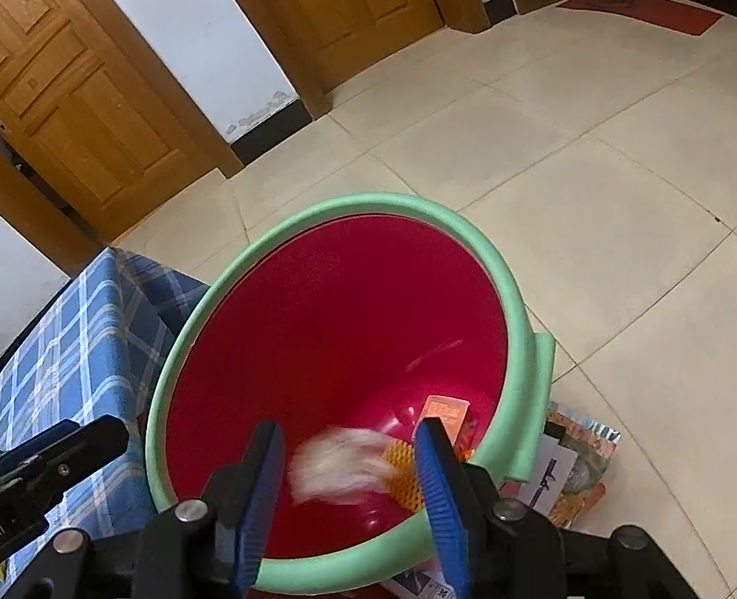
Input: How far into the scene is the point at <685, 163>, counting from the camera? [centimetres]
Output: Around 81.8 cm.
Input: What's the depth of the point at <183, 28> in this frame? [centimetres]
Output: Around 126.5 cm.
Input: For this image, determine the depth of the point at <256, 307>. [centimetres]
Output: Around 32.9 cm.
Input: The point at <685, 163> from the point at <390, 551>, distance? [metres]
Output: Around 1.129 m.
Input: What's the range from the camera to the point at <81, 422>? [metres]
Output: Around 0.259 m.
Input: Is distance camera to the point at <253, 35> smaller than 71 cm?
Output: No.
